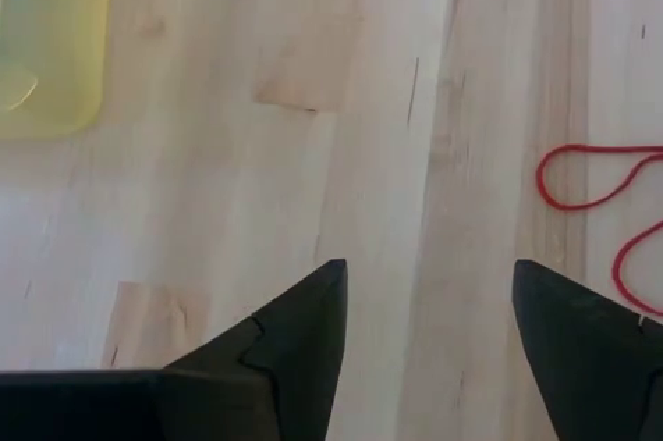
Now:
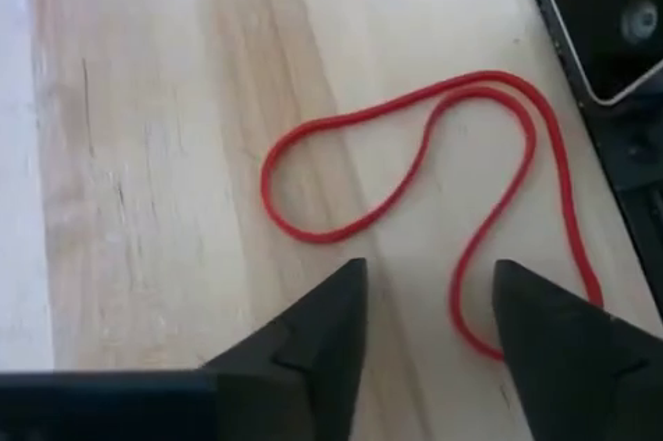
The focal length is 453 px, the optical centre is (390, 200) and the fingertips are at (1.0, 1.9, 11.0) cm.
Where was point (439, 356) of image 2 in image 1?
[600, 289]
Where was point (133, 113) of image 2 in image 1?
[483, 107]
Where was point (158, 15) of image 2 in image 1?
[509, 54]
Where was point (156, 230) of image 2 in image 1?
[480, 173]
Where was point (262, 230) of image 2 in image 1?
[532, 191]
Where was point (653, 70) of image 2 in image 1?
out of view
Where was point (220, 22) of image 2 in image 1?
[541, 67]
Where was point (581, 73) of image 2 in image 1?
out of view
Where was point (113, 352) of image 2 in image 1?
[447, 221]
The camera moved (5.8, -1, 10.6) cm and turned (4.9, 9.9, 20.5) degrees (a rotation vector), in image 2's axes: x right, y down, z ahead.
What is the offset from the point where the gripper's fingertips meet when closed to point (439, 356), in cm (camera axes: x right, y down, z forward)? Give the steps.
Same point in image 1: (600, 289)
Lens distortion: small
With the camera's turn undone = (600, 289) rotated by (-4.9, -9.9, -20.5) degrees = (538, 260)
Parallax in x = 538 − 439 = 99 px
Pixels from centre = 538 − 390 = 148 px
Depth = (focal length × move right − pixels from centre × move ahead) ÷ parallax = (453 × 5.8 − 148 × 10.6) ÷ 99 = (2627.4 − 1568.8) ÷ 99 = 1058.6 ÷ 99 = 10.7 cm
Right of the camera = (x − centre x) × depth ÷ focal length = (439 − 390) × 10.7 ÷ 453 = 1.2 cm
Down from the camera = (y − centre y) × depth ÷ focal length = (356 − 200) × 10.7 ÷ 453 = 3.7 cm
From the fingertips = (right, down, depth) − fingertips = (1.2, 3.7, 10.7) − (1.0, 1.9, 11.0) = (0.2, 1.8, -0.3) cm
Between the fingers? maybe
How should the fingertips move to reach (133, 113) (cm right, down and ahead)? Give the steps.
Same point in image 1: (483, 107)
Lens distortion: small
With the camera's turn undone = (483, 107) rotated by (-4.9, -9.9, -20.5) degrees = (374, 135)
Parallax in x = 374 − 133 = 241 px
Pixels from centre = 374 − 390 = -16 px
Depth = (focal length × move right − pixels from centre × move ahead) ÷ parallax = (453 × 5.8 − (-16) × 10.6) ÷ 241 = (2627.4 − (-169.6)) ÷ 241 = 2797 ÷ 241 = 11.6 cm
Right of the camera = (x − centre x) × depth ÷ focal length = (133 − 390) × 11.6 ÷ 453 = -6.6 cm
Down from the camera = (y − centre y) × depth ÷ focal length = (113 − 200) × 11.6 ÷ 453 = -2.2 cm
From the fingertips = (right, down, depth) − fingertips = (-6.6, -2.2, 11.6) − (1.0, 1.9, 11.0) = (-7.6, -4.1, 0.6) cm
Between the fingers? no
